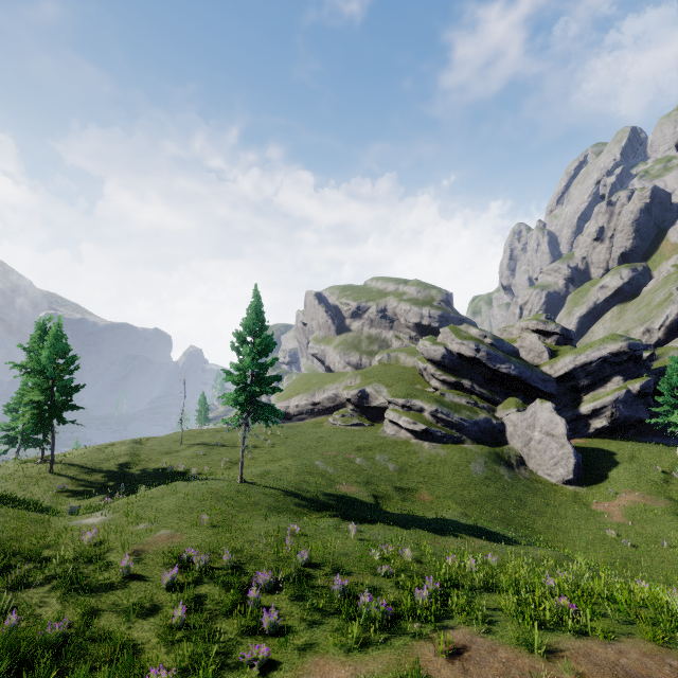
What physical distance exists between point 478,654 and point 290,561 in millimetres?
7481

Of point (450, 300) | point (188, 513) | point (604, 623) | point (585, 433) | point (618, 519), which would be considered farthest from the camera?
point (450, 300)

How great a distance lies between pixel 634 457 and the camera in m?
38.0

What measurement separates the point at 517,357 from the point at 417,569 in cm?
4029

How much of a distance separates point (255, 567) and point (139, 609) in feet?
14.6

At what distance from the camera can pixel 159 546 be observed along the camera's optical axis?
52.1 feet

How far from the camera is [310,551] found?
15.5 metres

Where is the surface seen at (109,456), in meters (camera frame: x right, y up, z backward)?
(-23.09, -11.78, -34.12)

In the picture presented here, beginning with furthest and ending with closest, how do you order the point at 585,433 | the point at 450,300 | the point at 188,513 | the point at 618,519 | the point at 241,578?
the point at 450,300
the point at 585,433
the point at 618,519
the point at 188,513
the point at 241,578

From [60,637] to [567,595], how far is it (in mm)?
18027

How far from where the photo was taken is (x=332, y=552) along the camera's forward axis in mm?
16594

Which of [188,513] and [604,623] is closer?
[604,623]

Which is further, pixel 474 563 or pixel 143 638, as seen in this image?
pixel 474 563

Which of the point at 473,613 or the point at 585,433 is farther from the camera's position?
the point at 585,433

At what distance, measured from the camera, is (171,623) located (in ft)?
34.7

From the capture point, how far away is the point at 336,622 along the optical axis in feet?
36.6

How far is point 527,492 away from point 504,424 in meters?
10.6

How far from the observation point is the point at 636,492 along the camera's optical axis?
108ft

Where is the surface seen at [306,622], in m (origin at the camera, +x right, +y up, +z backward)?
(-1.06, -9.32, -11.15)

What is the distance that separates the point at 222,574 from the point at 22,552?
9.25m

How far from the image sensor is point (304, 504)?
24.6 m

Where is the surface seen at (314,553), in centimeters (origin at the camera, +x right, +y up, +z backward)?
(-120, -1031, -1630)

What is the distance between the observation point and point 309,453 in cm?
3672
